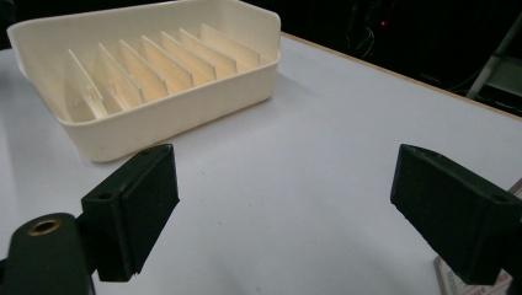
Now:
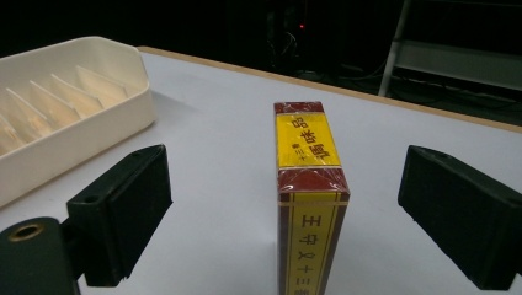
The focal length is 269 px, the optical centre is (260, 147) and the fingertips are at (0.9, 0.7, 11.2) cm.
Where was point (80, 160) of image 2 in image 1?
[204, 120]
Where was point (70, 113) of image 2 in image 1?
[205, 71]
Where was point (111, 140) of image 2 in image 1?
[233, 106]
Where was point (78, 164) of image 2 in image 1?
[201, 124]
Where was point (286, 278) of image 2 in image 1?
out of view
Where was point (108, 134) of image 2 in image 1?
[234, 100]
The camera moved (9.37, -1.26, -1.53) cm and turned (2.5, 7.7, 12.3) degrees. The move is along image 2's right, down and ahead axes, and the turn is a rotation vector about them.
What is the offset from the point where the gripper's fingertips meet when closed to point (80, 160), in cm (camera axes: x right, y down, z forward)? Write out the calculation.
In image 1: (204, 120)
Lens distortion: small
Corrected for the turn = (204, 120) rotated by (-2.5, -7.7, -12.3) degrees = (162, 148)
Shift in x = 162 − 80 = 82 px
Pixels from centre = 162 − 260 = -98 px
Depth = (focal length × move right − pixels from centre × move ahead) / shift = (269 × 9.37 − (-98) × (-1.53)) / 82 = (2520.53 − 149.94) / 82 = 2370.59 / 82 = 28.9 cm
Right of the camera ≈ -19.6 cm
Down from the camera ≈ 1.4 cm
Offset = (right, down, depth) − fingertips = (-19.6, 1.4, 28.9) − (0.9, 0.7, 11.2) = (-20.5, 0.7, 17.7) cm
If I closed now, would that point be between the fingertips? no
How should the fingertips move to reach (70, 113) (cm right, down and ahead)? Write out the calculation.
In image 1: (205, 71)
Lens distortion: small
Corrected for the turn = (205, 71) rotated by (-2.5, -7.7, -12.3) degrees = (153, 98)
Shift in x = 153 − 70 = 83 px
Pixels from centre = 153 − 260 = -107 px
Depth = (focal length × move right − pixels from centre × move ahead) / shift = (269 × 9.37 − (-107) × (-1.53)) / 83 = (2520.53 − 163.71) / 83 = 2356.82 / 83 = 28.4 cm
Right of the camera ≈ -20.3 cm
Down from the camera ≈ -3.6 cm
Offset = (right, down, depth) − fingertips = (-20.3, -3.6, 28.4) − (0.9, 0.7, 11.2) = (-21.2, -4.3, 17.2) cm
If I closed now, would that point be between the fingertips? no
